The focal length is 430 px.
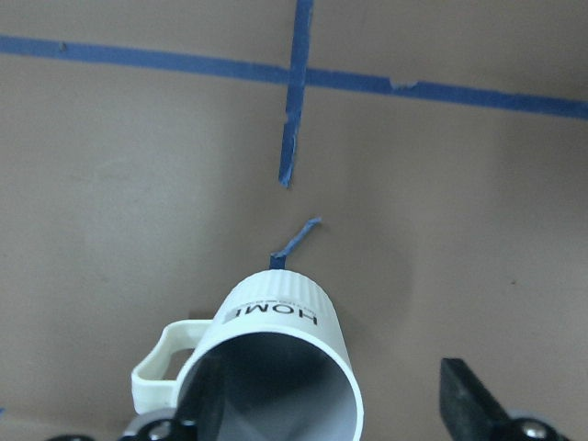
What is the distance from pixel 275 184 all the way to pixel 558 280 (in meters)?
0.19

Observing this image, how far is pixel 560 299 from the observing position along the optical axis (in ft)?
0.90

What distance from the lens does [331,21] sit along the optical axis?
0.24 m

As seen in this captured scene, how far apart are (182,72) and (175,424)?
0.669ft

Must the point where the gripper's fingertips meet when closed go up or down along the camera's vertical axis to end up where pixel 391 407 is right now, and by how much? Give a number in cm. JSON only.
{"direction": "down", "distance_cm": 6.8}

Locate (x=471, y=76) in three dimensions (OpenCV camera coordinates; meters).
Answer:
(0.103, -0.086, 0.250)

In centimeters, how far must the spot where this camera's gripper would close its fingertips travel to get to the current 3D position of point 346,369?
2.1

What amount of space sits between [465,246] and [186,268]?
17.8 cm

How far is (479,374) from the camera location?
0.929 feet

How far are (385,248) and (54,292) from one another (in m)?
0.21

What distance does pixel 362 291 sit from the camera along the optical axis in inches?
10.79

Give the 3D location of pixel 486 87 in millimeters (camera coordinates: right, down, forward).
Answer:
(112, -79, 251)

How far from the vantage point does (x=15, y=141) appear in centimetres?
26.0

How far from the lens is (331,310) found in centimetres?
24.7

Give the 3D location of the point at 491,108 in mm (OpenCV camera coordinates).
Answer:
(116, -67, 253)

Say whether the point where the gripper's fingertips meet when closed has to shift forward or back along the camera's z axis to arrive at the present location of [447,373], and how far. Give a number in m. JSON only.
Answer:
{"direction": "back", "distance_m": 0.019}

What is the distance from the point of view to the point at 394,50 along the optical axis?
248mm

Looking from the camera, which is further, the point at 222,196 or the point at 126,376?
the point at 126,376

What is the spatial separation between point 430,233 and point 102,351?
22.8 cm

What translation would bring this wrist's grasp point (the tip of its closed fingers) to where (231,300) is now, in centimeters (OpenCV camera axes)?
(-4.9, -1.4, 7.6)

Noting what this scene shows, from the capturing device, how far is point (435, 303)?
0.902 ft

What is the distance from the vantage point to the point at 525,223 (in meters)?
0.27

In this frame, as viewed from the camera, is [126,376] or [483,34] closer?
[483,34]

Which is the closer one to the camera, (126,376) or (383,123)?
(383,123)

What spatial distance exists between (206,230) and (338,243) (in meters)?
0.08
